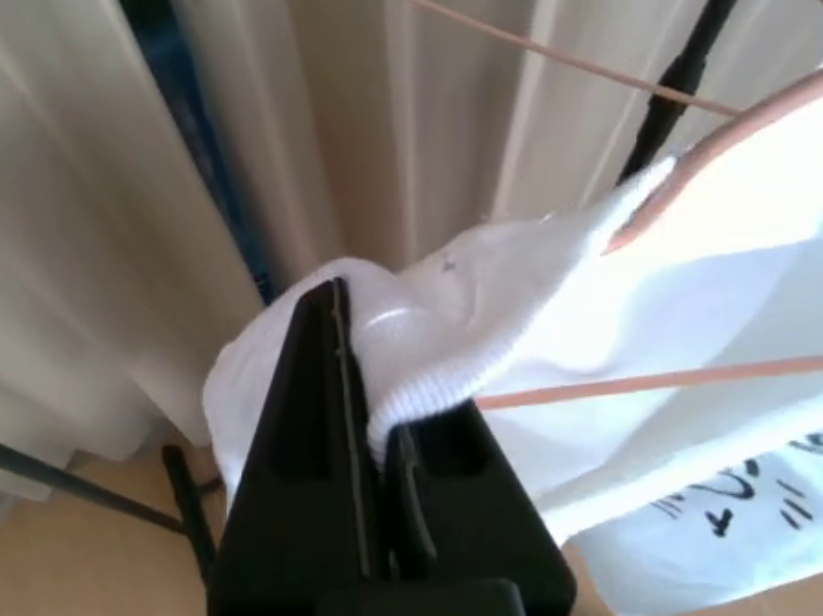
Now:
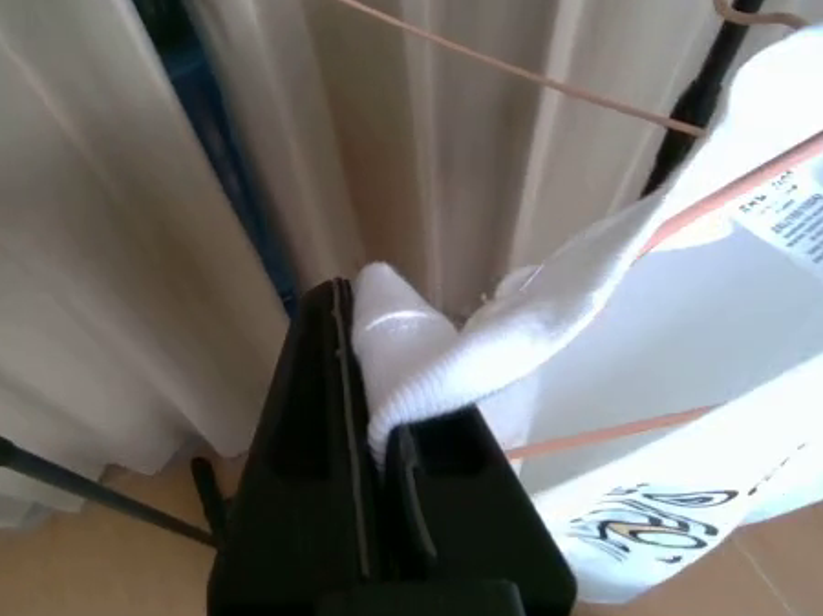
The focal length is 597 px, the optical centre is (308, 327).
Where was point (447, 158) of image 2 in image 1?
[424, 138]
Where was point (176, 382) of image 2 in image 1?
[147, 368]
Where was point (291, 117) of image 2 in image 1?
[267, 92]
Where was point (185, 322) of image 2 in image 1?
[156, 306]
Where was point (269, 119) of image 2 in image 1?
[245, 94]
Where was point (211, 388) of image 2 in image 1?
[182, 373]
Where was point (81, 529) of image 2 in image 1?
[49, 518]
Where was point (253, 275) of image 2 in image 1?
[226, 256]
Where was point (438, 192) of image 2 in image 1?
[414, 174]
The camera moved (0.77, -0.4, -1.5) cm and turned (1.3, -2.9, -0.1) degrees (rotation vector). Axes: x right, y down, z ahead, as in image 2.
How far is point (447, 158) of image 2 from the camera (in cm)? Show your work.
Match in image 1: (424, 138)
Lens distortion: small
Without the rotation = (424, 138) rotated by (-1.3, 2.9, 0.1) degrees = (455, 151)
Parallax in x = 455 - 447 = 8 px, too small to triangulate
Estimated depth ≈ 81.1 cm
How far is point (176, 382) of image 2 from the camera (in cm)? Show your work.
Match in image 1: (147, 368)
Lens distortion: small
Without the rotation = (147, 368) rotated by (-1.3, 2.9, 0.1) degrees = (179, 381)
Parallax in x = 179 - 176 = 3 px, too small to triangulate
Estimated depth ≈ 97.3 cm
